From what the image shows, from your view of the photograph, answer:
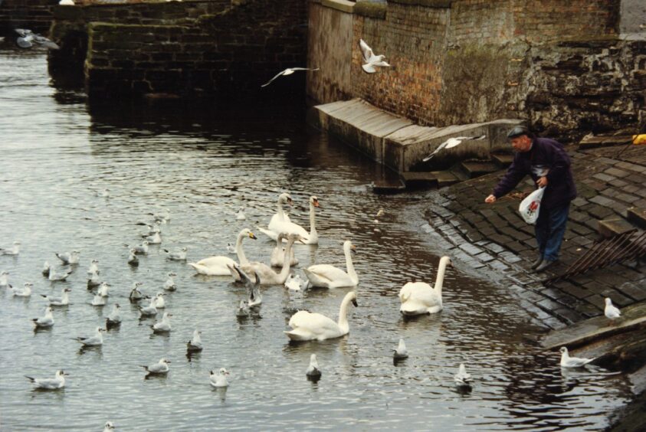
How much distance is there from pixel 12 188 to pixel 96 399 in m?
10.7

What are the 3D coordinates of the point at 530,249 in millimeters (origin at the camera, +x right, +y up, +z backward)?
(2671, -429, -15664)

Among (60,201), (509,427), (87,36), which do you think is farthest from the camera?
(87,36)

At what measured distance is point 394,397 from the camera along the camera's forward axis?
10.9m

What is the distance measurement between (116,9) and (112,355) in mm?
26394

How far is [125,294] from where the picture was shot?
14.3 metres

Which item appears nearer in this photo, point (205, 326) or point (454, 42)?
point (205, 326)

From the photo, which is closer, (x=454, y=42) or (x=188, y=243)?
(x=188, y=243)

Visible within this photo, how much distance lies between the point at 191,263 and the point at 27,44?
56.8ft

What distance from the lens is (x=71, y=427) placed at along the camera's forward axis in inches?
401

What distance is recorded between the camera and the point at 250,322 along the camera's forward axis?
13.2 m

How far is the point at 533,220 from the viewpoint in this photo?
47.1 feet

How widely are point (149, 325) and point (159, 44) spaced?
21845 millimetres

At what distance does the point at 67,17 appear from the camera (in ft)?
128

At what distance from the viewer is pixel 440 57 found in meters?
21.9

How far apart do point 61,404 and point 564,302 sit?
577 centimetres

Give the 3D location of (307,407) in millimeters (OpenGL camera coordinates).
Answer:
(-134, -1674, -10664)

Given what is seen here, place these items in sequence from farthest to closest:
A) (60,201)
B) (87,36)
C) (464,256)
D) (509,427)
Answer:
(87,36)
(60,201)
(464,256)
(509,427)

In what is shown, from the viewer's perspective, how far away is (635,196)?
16.0 m

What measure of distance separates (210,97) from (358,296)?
20976mm

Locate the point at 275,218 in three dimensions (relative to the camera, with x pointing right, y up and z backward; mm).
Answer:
(-673, -38, -17266)

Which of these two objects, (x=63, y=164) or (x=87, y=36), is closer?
(x=63, y=164)

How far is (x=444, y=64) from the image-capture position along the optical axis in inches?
854
